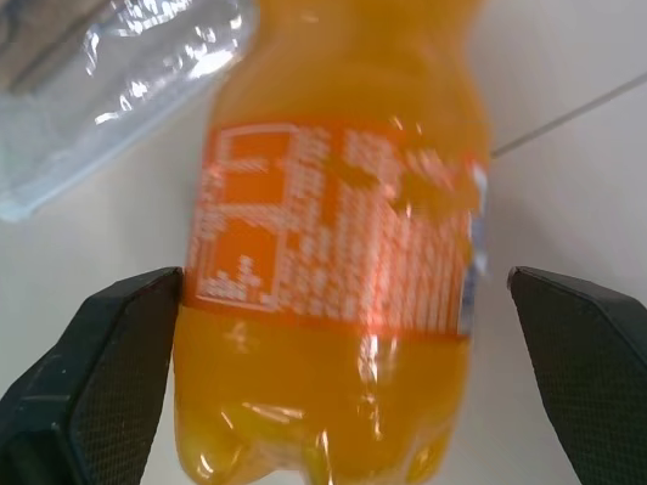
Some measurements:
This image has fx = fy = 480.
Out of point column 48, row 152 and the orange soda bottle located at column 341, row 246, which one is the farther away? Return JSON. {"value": "point column 48, row 152"}
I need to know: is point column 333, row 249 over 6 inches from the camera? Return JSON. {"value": false}
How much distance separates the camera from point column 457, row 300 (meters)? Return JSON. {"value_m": 0.09}
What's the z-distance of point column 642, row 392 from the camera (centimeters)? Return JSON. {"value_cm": 6}
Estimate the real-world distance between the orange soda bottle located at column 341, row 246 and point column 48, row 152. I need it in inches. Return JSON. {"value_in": 5}
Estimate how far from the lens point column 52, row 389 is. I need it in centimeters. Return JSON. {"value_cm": 6}
